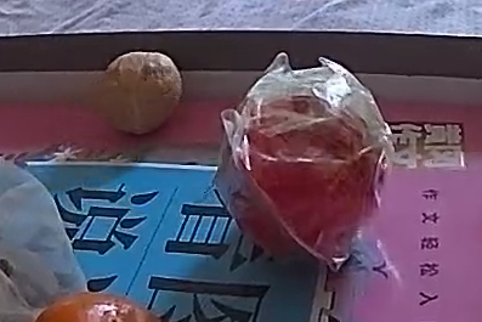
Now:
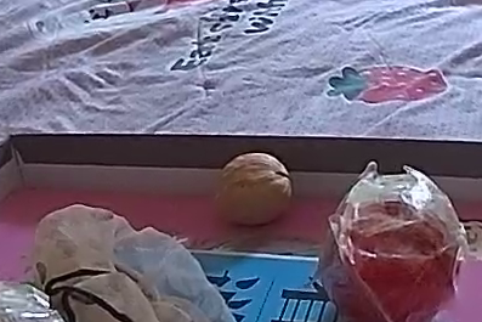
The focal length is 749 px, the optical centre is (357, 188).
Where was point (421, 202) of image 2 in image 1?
[337, 97]
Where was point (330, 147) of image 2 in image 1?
[244, 42]
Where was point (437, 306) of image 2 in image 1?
[358, 222]
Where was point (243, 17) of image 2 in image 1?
out of view
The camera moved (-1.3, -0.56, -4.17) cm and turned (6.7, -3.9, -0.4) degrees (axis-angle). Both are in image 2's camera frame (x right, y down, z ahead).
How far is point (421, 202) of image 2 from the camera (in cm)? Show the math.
In image 1: (337, 97)
Lens distortion: small
With the camera's turn undone = (337, 97) rotated by (-6.7, 3.9, 0.4) degrees = (388, 185)
Parallax in x = 388 − 421 = -33 px
Pixels from centre = 388 − 357 = 31 px
Depth = (focal length × move right − pixels from centre × move ahead) ÷ parallax = (749 × (-1.3) − 31 × (-4.17)) ÷ (-33) = (-973.7 − (-129.27)) ÷ (-33) = -844.43 ÷ (-33) = 25.6 cm
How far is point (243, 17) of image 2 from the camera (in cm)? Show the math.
In image 1: out of view, so can't triangulate
Depth by eye ≈ 58.1 cm
